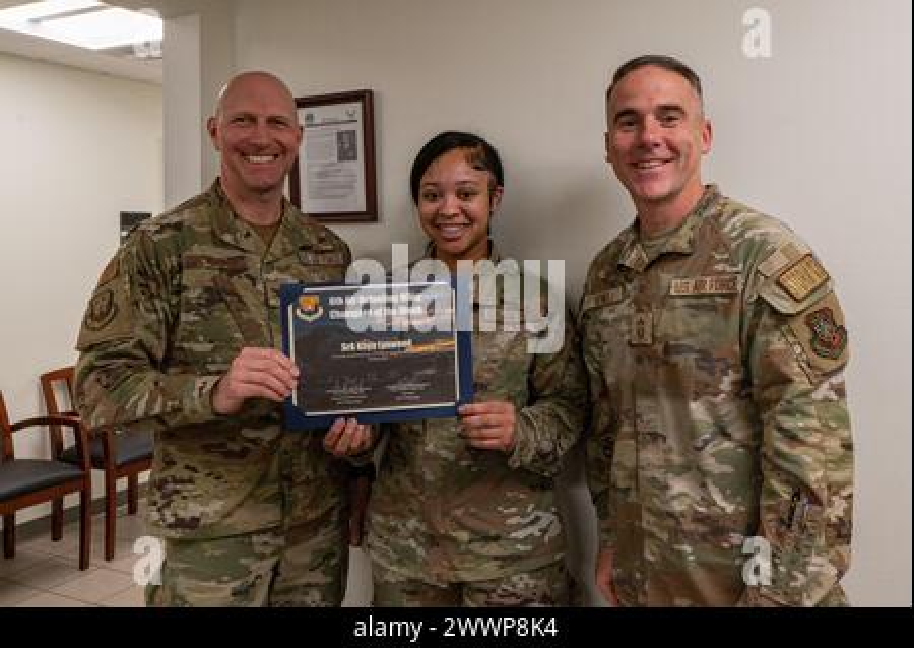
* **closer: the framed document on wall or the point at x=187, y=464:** The point at x=187, y=464.
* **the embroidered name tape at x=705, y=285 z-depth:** 1.6 metres.
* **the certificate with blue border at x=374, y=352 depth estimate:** 1.7 metres.
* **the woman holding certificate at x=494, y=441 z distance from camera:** 1.7 metres.
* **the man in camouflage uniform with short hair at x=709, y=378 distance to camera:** 1.6 metres.
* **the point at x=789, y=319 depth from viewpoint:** 1.5 metres.
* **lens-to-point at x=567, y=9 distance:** 2.0 metres.
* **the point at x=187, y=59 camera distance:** 2.3 metres.
